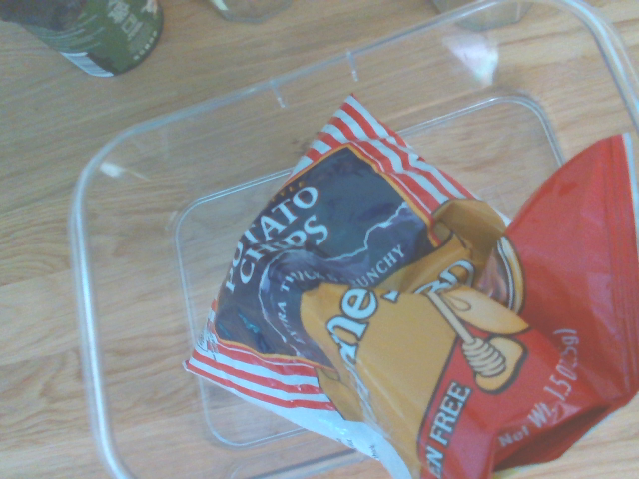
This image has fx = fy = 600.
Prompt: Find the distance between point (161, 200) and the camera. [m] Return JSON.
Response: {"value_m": 0.383}

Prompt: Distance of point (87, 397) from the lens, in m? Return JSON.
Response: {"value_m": 0.359}

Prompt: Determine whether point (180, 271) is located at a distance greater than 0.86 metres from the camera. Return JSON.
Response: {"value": false}

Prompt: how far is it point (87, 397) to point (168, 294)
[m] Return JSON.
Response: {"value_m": 0.075}

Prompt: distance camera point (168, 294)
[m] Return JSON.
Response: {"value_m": 0.365}

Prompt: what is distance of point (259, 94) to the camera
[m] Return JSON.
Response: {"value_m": 0.387}

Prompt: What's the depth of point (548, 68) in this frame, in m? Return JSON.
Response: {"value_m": 0.353}

